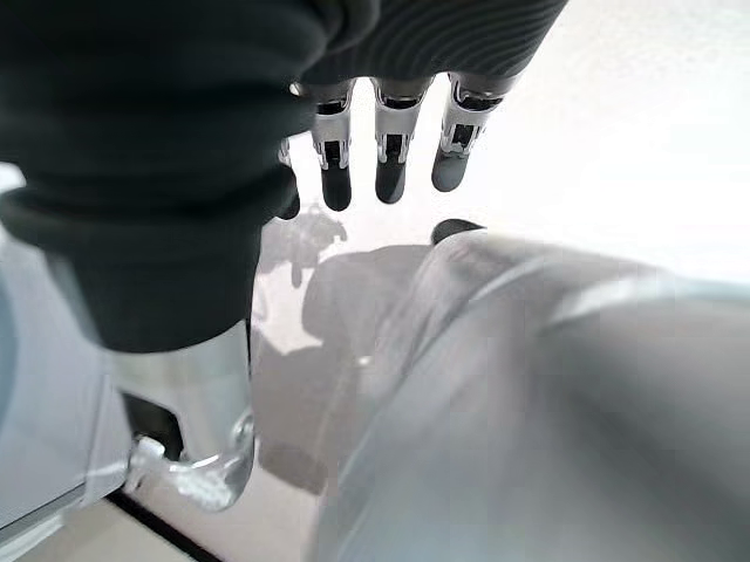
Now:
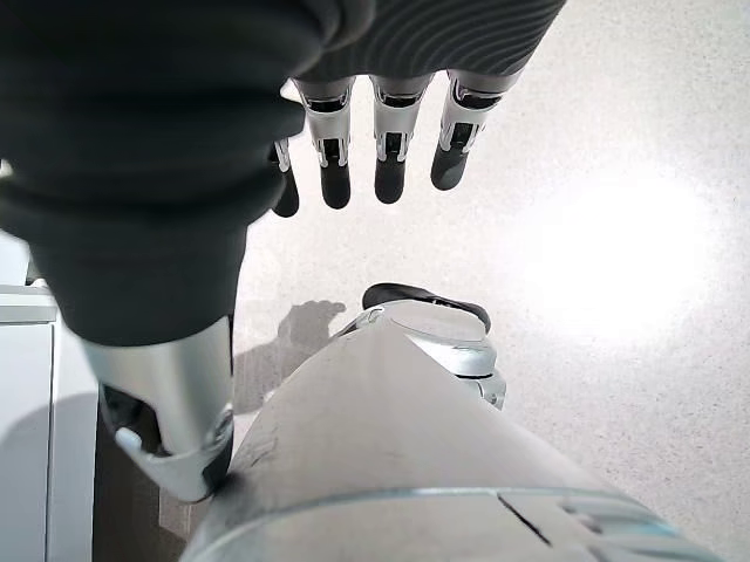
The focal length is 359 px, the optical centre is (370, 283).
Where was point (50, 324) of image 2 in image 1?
hidden
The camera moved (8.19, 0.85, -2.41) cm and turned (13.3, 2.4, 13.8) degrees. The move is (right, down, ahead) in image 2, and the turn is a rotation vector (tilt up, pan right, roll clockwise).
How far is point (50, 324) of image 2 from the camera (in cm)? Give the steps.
In image 1: hidden, so can't triangulate
Estimated depth: about 50.5 cm
